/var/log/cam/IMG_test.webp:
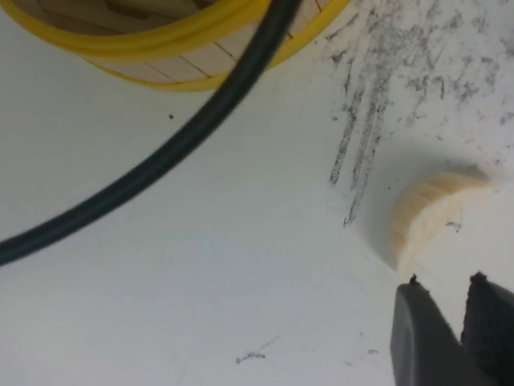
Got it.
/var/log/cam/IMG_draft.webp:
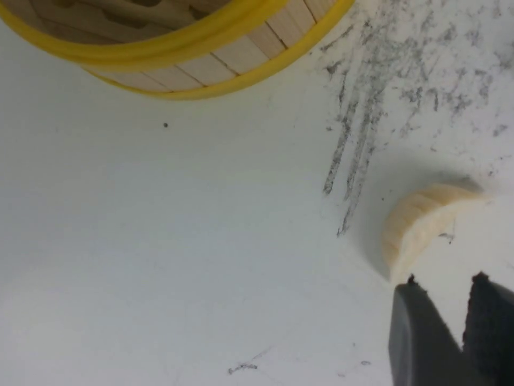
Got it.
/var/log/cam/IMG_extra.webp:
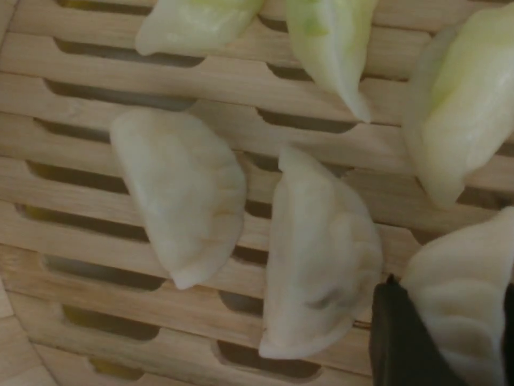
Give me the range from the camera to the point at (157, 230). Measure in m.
0.14
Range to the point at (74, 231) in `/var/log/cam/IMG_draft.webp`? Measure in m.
0.29
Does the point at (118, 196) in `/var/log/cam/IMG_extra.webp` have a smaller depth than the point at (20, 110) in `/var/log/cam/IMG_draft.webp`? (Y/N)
Y
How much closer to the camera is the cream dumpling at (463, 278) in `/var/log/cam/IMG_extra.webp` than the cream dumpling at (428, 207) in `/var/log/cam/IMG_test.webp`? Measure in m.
0.10
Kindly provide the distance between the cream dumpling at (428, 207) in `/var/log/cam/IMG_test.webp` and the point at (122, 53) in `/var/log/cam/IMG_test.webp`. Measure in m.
0.15
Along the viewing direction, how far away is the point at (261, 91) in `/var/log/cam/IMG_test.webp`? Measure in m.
0.26
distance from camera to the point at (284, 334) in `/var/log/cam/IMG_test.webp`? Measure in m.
0.25
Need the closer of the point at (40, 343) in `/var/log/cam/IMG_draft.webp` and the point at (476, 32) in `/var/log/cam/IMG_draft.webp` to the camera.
point at (476, 32) in `/var/log/cam/IMG_draft.webp`
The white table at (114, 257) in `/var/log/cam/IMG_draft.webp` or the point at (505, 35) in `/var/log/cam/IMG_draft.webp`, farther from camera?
white table at (114, 257) in `/var/log/cam/IMG_draft.webp`
